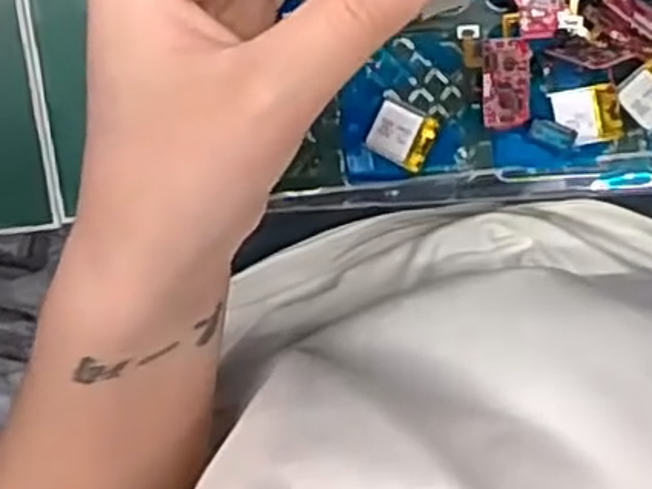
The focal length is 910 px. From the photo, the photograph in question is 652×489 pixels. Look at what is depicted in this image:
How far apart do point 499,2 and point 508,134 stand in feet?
0.15

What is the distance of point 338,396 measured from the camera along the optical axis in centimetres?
30.6

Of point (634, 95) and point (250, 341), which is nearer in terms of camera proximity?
point (634, 95)

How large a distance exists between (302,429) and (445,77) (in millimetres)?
121

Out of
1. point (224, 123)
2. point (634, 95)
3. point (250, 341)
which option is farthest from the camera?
point (250, 341)

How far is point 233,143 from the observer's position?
0.21 meters

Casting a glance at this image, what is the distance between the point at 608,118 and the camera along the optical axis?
0.29 m

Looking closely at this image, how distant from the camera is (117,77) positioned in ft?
0.70

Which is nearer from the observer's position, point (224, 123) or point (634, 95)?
point (224, 123)

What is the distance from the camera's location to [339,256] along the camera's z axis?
1.495ft

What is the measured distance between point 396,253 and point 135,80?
0.25m

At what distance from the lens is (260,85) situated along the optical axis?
0.20 meters

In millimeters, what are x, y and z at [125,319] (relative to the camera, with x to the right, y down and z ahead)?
(-52, 19, 249)

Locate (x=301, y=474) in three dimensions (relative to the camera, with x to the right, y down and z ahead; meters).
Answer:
(-0.006, 0.066, 0.276)

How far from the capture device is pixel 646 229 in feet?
1.51

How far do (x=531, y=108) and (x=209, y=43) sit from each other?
0.405 ft

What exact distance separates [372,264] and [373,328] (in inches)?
2.59

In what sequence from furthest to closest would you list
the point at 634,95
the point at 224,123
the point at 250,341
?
the point at 250,341, the point at 634,95, the point at 224,123

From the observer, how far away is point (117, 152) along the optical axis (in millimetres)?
219

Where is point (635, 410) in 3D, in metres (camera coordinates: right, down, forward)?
(0.090, 0.048, 0.267)

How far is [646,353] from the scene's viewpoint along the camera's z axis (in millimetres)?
287

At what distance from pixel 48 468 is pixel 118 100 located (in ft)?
0.52
